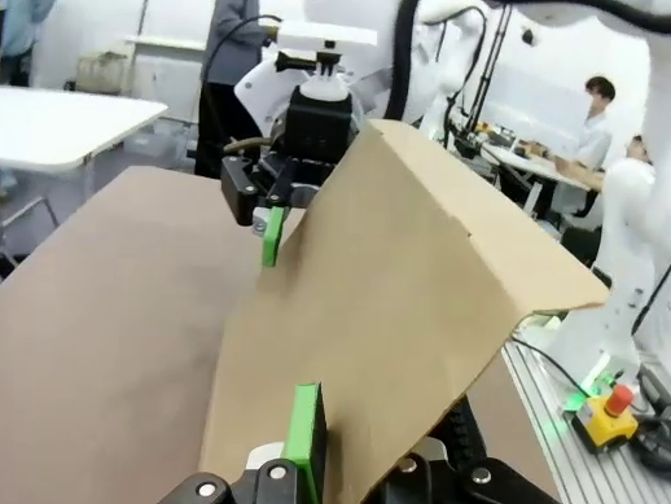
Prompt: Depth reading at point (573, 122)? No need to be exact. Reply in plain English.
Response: By my estimate, point (573, 122) is 203 centimetres from the camera.

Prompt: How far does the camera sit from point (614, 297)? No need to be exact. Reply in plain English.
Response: Seen from the camera, point (614, 297) lies at a depth of 65 centimetres.

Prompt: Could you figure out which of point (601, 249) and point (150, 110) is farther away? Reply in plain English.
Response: Of point (601, 249) and point (150, 110), the more remote from the camera is point (150, 110).

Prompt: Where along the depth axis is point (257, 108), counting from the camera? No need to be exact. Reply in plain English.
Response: The distance between the lens and point (257, 108) is 40 centimetres.

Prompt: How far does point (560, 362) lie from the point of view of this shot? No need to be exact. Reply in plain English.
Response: From the lens, point (560, 362) is about 73 centimetres away.

